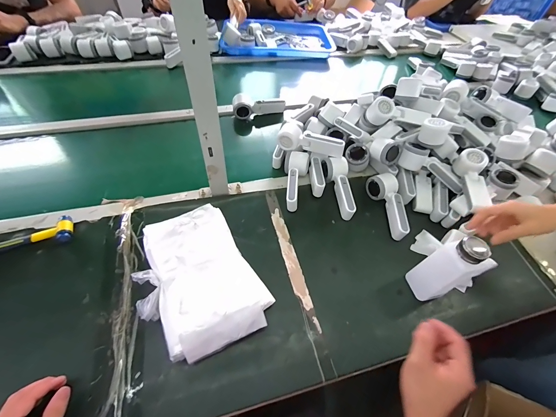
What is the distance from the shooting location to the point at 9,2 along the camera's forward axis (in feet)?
3.762

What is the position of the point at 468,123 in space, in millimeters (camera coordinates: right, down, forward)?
(507, -224, 702)

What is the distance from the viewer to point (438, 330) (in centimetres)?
35.8

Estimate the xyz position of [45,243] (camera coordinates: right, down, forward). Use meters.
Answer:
(-0.457, 0.069, 0.520)

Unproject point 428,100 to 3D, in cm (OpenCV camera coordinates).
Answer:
(39.2, -28.0, 68.9)

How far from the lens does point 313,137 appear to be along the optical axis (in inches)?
25.87

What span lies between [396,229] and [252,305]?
0.356 metres

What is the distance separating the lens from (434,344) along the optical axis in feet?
1.147

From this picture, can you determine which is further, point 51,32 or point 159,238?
point 51,32

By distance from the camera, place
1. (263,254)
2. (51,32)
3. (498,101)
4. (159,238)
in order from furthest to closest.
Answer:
(51,32) > (498,101) > (263,254) > (159,238)

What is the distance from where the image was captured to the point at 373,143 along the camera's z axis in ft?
2.141

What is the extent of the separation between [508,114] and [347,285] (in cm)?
69.3

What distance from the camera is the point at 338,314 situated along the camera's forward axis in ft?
1.602

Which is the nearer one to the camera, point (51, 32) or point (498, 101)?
point (498, 101)

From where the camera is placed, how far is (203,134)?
48.0cm

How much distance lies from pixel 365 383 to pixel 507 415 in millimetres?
560

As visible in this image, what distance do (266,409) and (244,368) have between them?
206 millimetres

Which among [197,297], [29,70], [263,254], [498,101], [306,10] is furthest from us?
[306,10]

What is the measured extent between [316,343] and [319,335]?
1.3 cm

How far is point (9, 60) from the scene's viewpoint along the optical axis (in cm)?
93.4

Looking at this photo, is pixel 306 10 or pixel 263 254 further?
pixel 306 10

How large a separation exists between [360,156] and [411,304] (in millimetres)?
357

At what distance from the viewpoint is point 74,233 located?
21.49 inches
